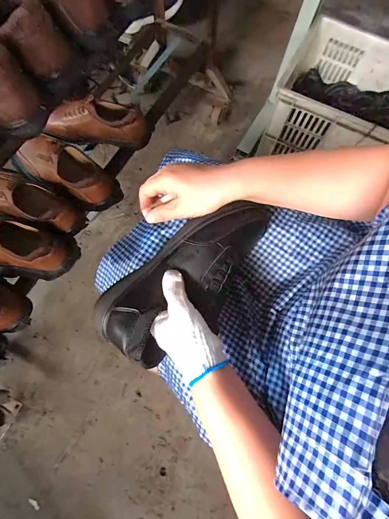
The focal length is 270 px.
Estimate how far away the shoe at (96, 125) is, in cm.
67.4
